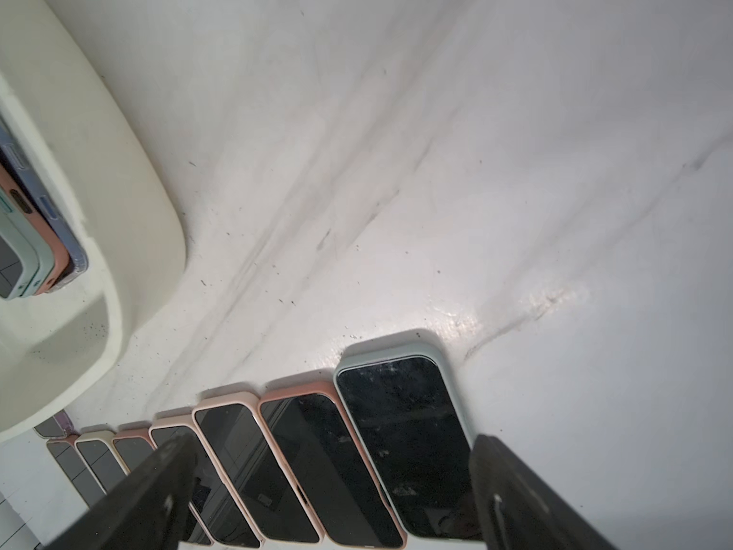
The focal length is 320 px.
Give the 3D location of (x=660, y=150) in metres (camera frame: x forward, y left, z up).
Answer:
(0.144, -0.119, 0.048)

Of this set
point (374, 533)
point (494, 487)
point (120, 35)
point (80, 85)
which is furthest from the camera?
point (374, 533)

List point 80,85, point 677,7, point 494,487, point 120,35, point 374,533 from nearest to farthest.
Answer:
point 494,487, point 677,7, point 80,85, point 120,35, point 374,533

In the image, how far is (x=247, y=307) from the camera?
226 millimetres

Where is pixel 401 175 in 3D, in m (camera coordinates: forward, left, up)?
(0.169, -0.017, 0.048)

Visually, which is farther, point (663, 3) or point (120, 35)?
point (120, 35)

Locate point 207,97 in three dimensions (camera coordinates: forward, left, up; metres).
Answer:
(0.179, 0.094, 0.097)

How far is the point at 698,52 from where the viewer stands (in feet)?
0.431

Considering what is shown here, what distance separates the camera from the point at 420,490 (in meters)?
0.230

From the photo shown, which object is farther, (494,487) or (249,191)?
(249,191)

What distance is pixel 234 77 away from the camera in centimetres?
17.2

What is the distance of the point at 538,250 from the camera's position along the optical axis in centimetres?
16.7

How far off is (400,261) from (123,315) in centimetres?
14.8

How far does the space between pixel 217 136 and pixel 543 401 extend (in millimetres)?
239

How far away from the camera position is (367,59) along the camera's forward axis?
0.506 ft

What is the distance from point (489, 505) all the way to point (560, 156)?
134 mm

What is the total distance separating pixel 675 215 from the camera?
15.0cm

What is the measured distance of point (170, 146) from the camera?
19.6cm

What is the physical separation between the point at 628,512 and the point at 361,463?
15.9 cm

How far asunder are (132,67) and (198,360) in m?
0.202

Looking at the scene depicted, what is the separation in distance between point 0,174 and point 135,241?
0.603 ft

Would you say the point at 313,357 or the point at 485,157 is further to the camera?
the point at 313,357

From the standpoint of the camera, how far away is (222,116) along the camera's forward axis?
0.181m
